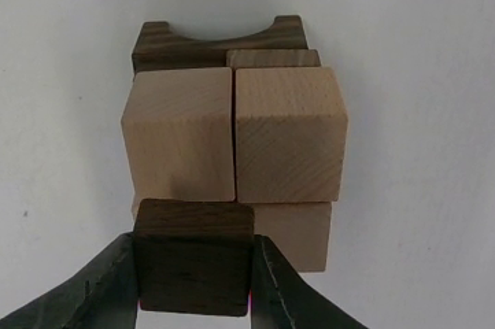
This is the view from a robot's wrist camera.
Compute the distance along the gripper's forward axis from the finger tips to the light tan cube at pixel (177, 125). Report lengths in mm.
24 mm
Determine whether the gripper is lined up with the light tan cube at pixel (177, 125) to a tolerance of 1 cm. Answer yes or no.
No
